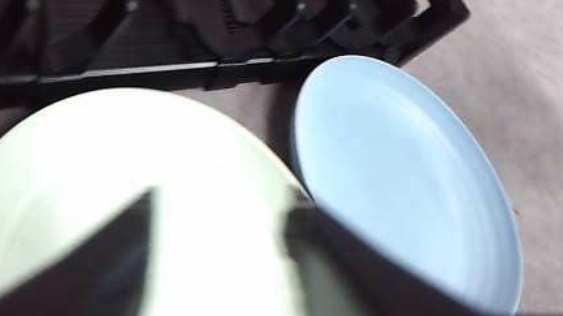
> quick check: the green plate at (111, 229) left or right of the tool tip
Left
